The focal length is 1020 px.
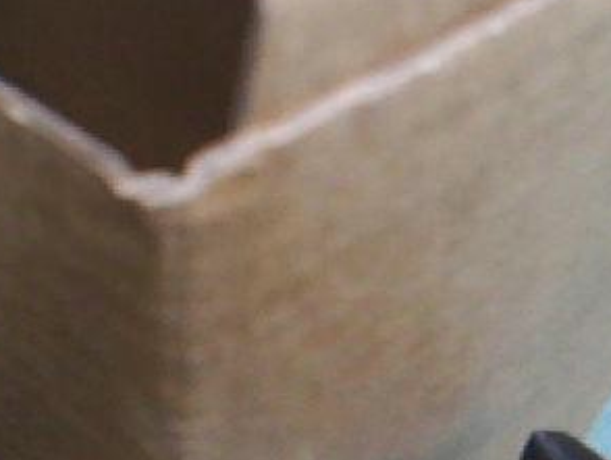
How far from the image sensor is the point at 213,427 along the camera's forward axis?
8.4 cm

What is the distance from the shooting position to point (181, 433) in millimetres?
82

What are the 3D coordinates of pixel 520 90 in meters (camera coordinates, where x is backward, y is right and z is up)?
(-0.091, 0.018, 0.012)

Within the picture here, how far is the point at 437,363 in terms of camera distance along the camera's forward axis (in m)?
0.117

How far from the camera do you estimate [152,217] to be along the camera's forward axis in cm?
6.5

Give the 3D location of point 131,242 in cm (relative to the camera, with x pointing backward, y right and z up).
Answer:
(-6.8, -1.2, -0.1)

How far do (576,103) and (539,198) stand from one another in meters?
0.012

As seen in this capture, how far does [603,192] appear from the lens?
0.127 m

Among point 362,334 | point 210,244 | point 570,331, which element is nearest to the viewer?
point 210,244

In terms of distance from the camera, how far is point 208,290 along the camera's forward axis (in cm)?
7.1

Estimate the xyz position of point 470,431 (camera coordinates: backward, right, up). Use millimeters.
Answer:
(-148, 23, -28)

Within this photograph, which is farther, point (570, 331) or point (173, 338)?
point (570, 331)

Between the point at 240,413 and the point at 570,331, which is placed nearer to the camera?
the point at 240,413

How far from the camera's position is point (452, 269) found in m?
0.104

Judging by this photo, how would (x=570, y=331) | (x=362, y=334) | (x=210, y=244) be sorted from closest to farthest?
(x=210, y=244) → (x=362, y=334) → (x=570, y=331)

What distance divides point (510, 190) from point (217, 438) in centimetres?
3.9

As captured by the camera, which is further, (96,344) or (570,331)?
(570,331)

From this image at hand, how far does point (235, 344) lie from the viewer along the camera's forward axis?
7.8 cm

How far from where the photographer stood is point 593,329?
0.169m

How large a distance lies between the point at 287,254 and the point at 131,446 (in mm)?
23

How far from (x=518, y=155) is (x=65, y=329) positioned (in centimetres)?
4.6
